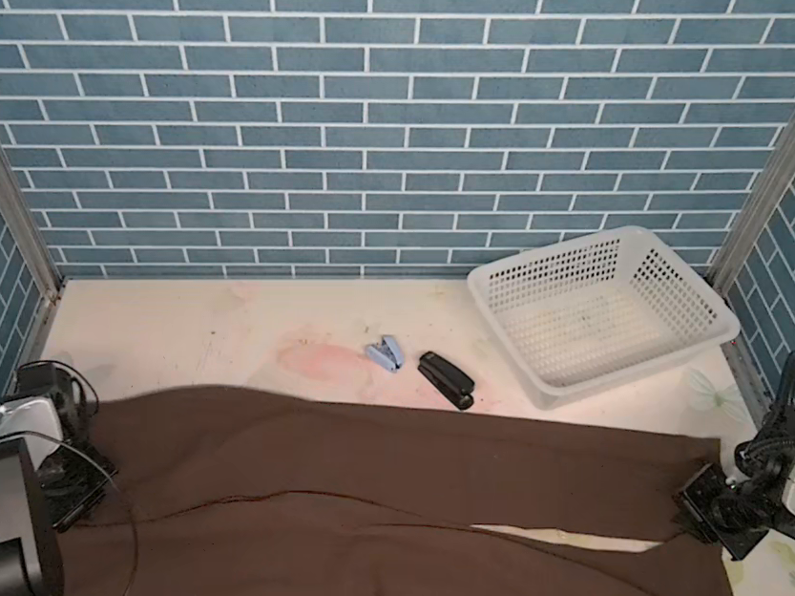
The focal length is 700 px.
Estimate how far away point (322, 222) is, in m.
1.175
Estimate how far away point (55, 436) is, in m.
0.701
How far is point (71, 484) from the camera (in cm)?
81.7
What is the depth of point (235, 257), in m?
1.241
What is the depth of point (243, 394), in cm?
108.2
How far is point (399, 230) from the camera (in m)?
1.186
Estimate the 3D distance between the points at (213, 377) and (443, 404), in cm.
36.4
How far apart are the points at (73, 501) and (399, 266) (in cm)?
67.1
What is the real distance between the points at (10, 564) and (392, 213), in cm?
81.8
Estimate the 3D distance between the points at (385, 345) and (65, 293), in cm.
57.1
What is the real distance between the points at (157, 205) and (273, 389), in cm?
36.7
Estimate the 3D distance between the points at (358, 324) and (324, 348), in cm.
7.5
